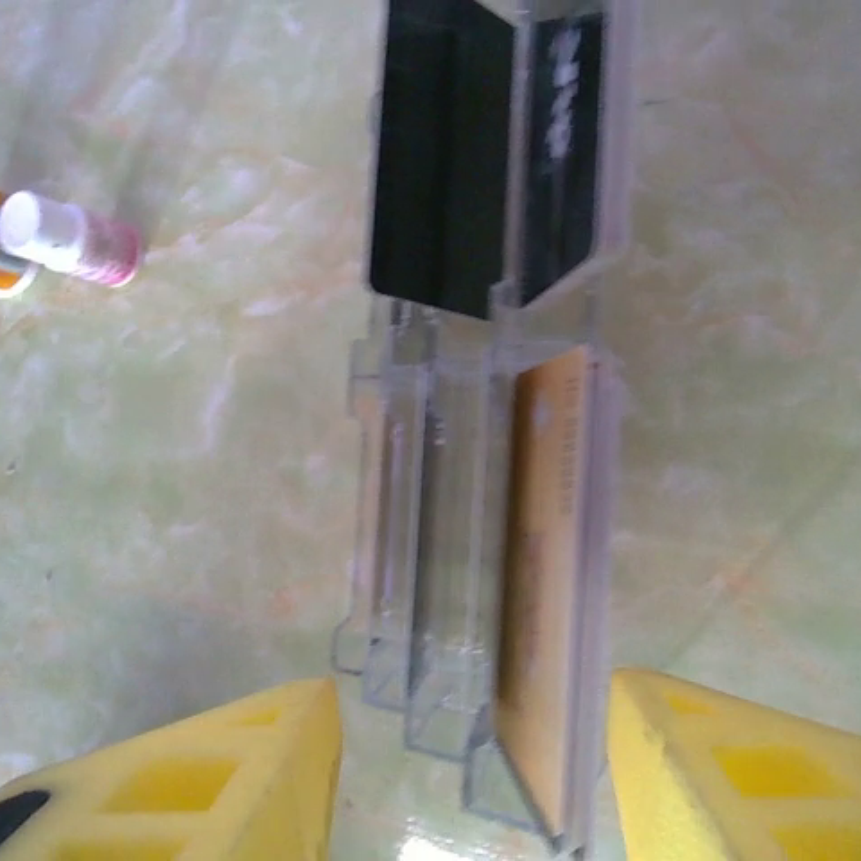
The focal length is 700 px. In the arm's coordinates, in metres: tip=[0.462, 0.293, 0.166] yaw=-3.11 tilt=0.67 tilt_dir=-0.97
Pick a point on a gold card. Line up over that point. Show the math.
Gold card: at (547, 574)
Where the gripper would land: (551, 652)
Error right in the picture ~ -0.003 m
Error up in the picture ~ 0.014 m
Picture right, in the arm's axes = (cos(yaw), sin(yaw)) = (cos(-3.11), sin(-3.11)) = (-1.000, -0.032)
Picture up, in the arm's axes = (-sin(yaw), cos(yaw)) = (0.032, -1.000)
Move = error right * picture right + error up * picture up = -0.003 * (-1.000, -0.032) + 0.014 * (0.032, -1.000) = (0.003, -0.014) m
New position = tip + move = (0.462, 0.293) + (0.003, -0.014) = (0.465, 0.279) m
Distance to move = sqrt(0.003**2 + (-0.014)**2) = 0.014 m
Lined up already (within 0.02 m)? 0.014 < 0.02, so yes
